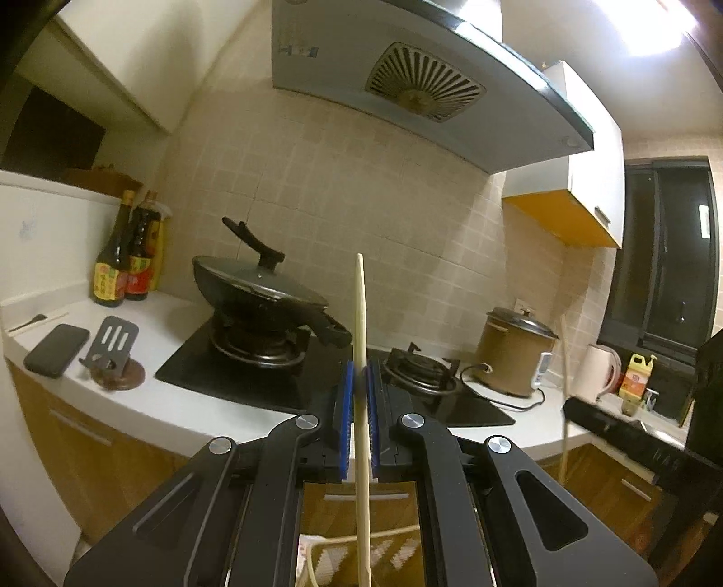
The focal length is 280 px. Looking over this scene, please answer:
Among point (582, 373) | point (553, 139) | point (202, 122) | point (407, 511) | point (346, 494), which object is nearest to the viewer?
point (346, 494)

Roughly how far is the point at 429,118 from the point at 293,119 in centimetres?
45.2

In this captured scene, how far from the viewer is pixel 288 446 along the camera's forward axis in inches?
2.72

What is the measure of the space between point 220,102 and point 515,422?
4.204ft

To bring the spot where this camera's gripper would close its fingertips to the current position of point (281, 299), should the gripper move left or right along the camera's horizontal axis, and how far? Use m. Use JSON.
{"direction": "left", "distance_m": 0.125}

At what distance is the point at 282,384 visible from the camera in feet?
1.52

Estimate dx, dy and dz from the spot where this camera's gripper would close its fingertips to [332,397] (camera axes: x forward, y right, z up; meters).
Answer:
(-0.034, -0.010, -0.001)

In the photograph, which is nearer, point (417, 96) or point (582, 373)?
point (417, 96)

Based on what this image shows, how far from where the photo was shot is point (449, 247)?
38.47 inches

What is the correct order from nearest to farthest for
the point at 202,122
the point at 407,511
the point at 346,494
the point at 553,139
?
the point at 346,494, the point at 407,511, the point at 553,139, the point at 202,122

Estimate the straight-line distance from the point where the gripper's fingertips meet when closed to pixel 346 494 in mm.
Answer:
337

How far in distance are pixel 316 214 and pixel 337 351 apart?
0.43 meters

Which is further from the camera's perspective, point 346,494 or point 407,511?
point 407,511

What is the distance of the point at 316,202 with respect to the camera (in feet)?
2.72

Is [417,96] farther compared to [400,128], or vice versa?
[400,128]

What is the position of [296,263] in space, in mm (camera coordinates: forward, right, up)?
(850, -201, 113)

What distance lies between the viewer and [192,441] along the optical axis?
26.5 centimetres

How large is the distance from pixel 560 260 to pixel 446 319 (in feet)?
2.53

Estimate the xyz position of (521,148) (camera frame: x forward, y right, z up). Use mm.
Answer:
(701, 525, 493)

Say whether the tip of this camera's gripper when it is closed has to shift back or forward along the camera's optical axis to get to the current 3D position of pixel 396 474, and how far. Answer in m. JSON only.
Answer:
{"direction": "back", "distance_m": 0.061}

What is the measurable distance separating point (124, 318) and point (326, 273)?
0.61 m

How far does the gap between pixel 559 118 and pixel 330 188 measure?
2.366 feet

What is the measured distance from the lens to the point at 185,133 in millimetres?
662

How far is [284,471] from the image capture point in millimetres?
60

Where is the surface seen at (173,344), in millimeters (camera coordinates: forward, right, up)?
(447, -363, -88)

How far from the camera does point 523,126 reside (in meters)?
0.59

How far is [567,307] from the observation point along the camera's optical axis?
111.0cm
